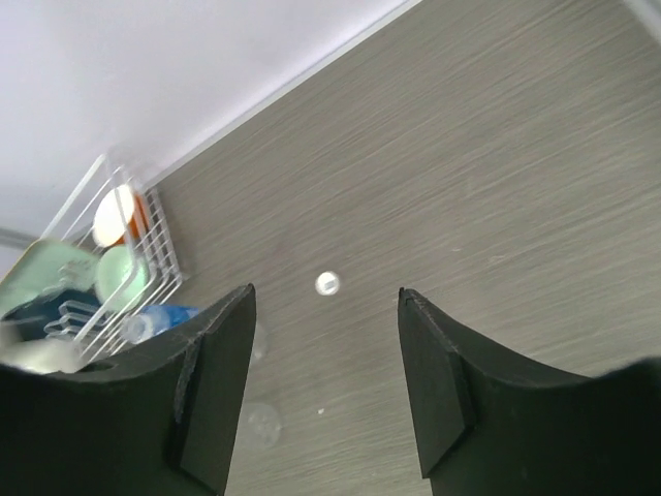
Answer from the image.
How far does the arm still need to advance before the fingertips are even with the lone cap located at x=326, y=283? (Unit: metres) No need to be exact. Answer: 0.24 metres in the pointing direction.
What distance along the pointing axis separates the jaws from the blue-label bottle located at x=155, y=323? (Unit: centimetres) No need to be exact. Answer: 14 centimetres ahead.
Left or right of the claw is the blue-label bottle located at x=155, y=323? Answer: Looks like left.
